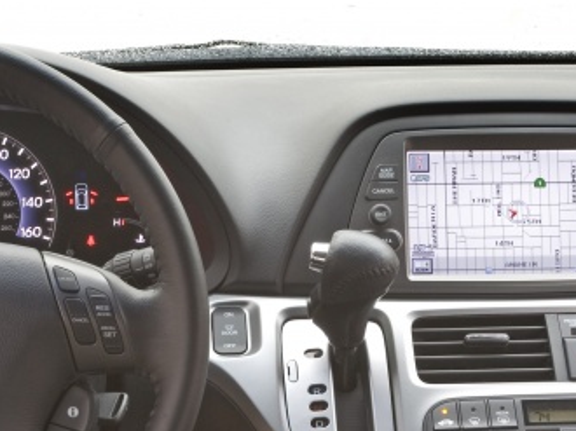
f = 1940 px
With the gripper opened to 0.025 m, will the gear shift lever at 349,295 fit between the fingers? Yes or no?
No.

